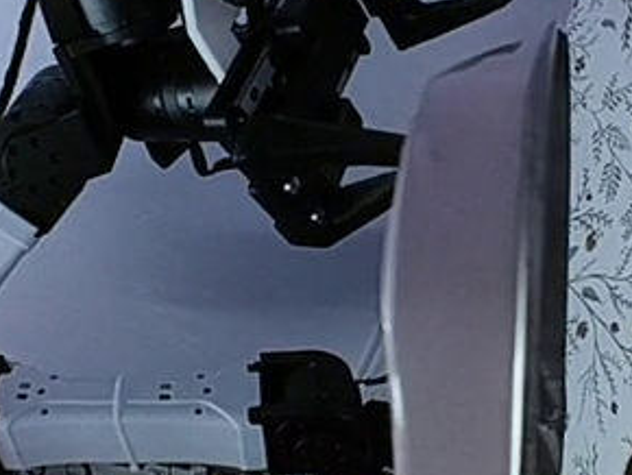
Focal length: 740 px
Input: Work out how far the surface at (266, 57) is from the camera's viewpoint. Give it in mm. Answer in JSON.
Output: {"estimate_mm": 317}
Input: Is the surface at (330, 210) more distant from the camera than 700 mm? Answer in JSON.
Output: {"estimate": false}
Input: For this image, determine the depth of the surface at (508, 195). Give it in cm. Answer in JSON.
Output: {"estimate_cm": 6.0}
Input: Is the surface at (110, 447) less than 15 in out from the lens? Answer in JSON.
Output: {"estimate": false}
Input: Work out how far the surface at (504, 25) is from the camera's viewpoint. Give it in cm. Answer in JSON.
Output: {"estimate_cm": 61.6}
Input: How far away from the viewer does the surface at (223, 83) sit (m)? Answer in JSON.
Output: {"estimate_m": 0.309}
